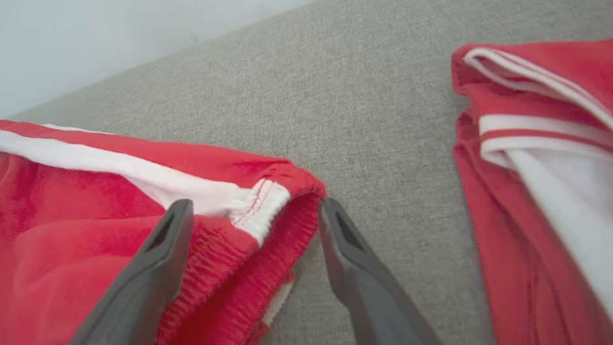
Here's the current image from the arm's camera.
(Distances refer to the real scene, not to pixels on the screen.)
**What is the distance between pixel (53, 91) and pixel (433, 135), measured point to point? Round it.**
approx 60 centimetres

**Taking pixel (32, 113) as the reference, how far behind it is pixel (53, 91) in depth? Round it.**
It's 18 centimetres deeper.

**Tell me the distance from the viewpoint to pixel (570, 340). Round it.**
Pixel (570, 340) sits about 8 centimetres away.

